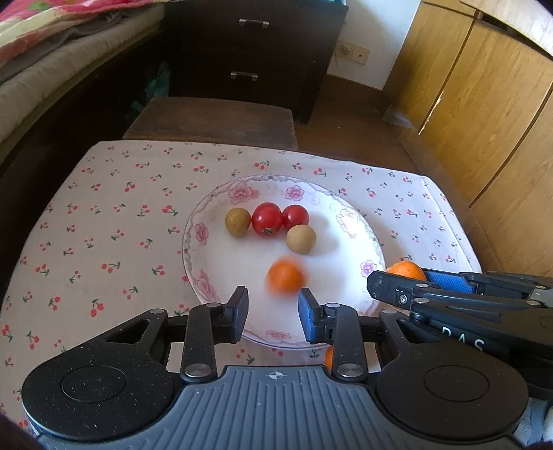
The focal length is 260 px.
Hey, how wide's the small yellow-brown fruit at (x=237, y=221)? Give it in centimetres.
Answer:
Probably around 2.3 cm.
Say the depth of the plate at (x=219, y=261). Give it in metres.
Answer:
0.230 m from the camera.
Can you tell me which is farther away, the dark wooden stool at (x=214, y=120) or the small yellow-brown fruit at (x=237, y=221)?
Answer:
The dark wooden stool is the more distant one.
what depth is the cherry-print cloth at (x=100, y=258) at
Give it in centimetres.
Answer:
The cherry-print cloth at (x=100, y=258) sits about 20.8 cm away.
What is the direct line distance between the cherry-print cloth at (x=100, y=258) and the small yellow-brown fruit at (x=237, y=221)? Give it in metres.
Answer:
It's about 0.141 m.
